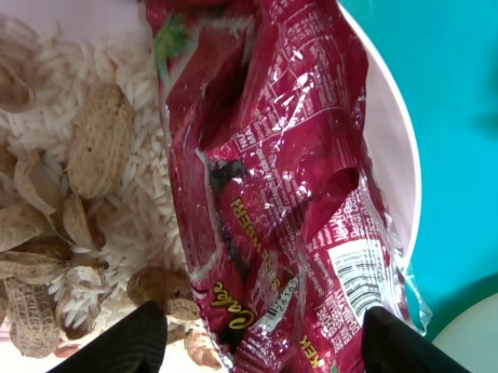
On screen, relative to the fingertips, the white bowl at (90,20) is higher.
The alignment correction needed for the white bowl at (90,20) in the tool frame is 3.9 centimetres left and 7.3 centimetres up.
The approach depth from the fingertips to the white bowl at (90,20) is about 1.8 centimetres.
